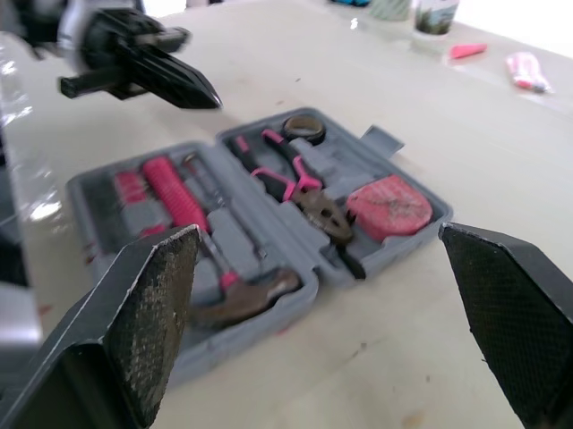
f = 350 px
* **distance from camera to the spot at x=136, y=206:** 10.3 inches
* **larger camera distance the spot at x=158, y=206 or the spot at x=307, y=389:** the spot at x=158, y=206
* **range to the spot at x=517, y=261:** 2.7 inches
